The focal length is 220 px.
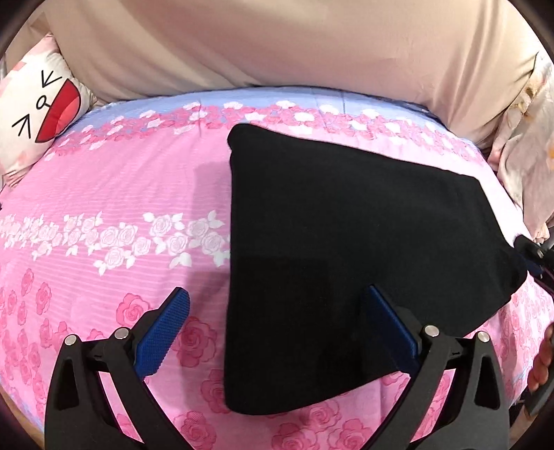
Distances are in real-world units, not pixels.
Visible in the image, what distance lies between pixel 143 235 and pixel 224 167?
0.125 metres

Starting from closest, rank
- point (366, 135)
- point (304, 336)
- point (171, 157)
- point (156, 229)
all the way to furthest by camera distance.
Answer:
1. point (304, 336)
2. point (156, 229)
3. point (171, 157)
4. point (366, 135)

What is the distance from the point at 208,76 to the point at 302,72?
0.686ft

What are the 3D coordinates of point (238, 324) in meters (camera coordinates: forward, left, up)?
(0.124, 0.024, -0.062)

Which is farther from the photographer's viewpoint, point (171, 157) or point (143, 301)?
point (171, 157)

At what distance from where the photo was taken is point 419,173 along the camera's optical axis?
0.749ft

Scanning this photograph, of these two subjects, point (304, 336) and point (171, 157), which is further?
point (171, 157)

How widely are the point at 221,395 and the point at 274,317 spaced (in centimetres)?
6.8

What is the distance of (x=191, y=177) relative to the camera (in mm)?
232

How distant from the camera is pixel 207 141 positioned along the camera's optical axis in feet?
0.931

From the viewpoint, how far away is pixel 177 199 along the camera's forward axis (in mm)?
209

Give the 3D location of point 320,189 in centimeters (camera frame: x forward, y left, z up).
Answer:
(18.2, -3.7, 3.1)

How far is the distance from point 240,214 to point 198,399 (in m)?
0.144

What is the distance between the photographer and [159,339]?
7.7 cm

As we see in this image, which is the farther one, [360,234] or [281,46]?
[281,46]

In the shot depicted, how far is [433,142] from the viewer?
0.372 meters

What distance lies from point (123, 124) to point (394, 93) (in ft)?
2.074

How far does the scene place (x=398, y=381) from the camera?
112 millimetres

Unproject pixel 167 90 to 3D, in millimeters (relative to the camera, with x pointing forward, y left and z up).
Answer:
(401, 267, 330)

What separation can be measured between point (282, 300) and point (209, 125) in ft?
0.999

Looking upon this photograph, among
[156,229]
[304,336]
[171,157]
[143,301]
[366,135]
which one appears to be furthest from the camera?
[366,135]

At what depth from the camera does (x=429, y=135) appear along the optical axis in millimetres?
385

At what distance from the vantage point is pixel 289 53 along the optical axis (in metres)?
0.317
